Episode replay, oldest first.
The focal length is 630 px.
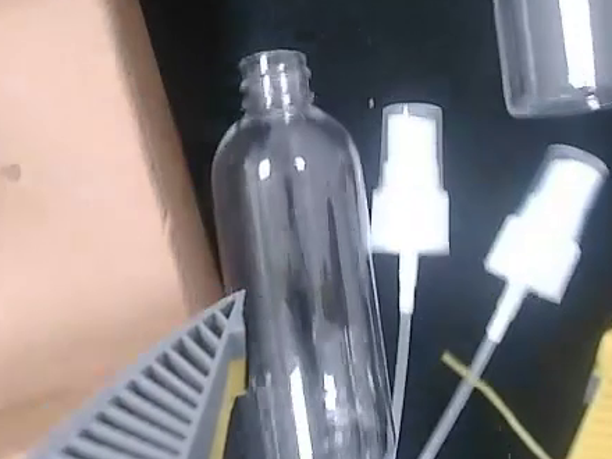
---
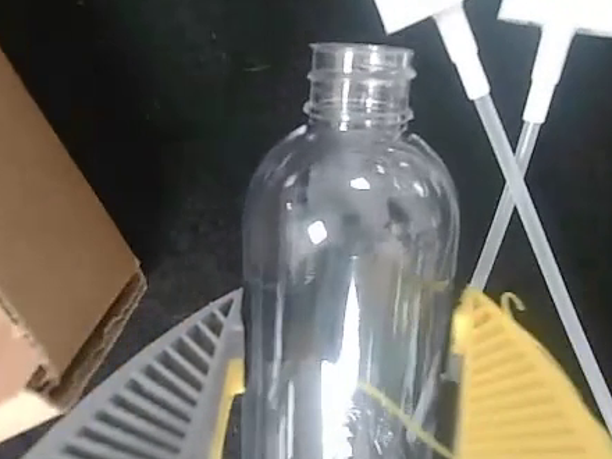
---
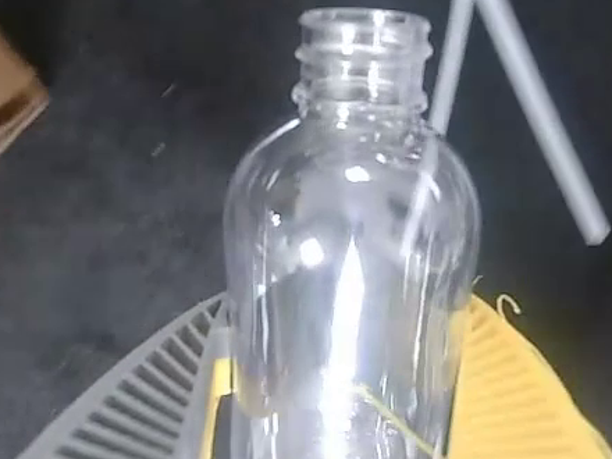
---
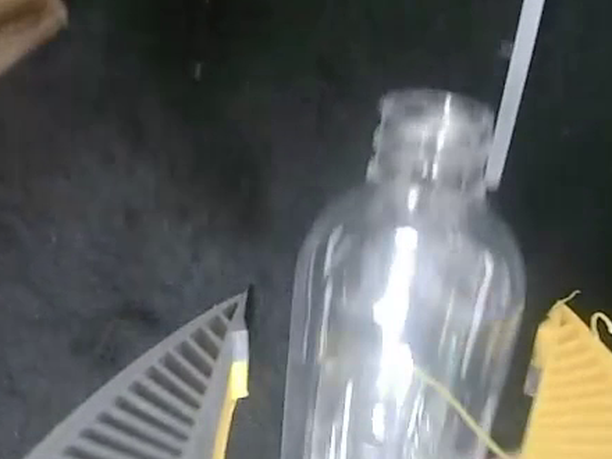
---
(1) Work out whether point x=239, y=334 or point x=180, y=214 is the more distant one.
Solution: point x=180, y=214
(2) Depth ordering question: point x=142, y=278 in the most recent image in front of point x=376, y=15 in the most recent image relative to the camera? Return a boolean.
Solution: false
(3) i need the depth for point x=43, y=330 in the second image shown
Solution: 10.6 centimetres
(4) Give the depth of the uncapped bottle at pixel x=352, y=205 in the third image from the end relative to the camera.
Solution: 11.5 centimetres
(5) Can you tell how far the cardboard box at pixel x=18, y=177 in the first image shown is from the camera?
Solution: 20.7 centimetres
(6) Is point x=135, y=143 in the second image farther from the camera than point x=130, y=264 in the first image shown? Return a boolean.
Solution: false
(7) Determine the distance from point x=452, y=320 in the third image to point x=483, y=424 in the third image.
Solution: 2.2 centimetres
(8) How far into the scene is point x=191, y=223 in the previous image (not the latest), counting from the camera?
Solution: 15.3 centimetres
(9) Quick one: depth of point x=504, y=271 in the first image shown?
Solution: 19.8 centimetres
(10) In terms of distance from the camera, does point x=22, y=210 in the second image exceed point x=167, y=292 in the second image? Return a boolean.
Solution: false
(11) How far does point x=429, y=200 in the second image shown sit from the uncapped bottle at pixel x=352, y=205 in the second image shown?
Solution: 1.5 centimetres
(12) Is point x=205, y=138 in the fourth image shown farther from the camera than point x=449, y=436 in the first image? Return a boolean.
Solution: false
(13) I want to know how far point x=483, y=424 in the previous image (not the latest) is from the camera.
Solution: 9.9 centimetres
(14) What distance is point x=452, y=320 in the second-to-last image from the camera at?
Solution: 11.6 centimetres
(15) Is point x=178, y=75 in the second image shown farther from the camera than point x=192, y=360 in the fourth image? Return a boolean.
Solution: true
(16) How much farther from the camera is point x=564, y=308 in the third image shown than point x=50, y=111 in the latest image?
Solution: 3.6 centimetres
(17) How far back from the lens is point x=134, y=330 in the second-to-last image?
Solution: 16.7 centimetres
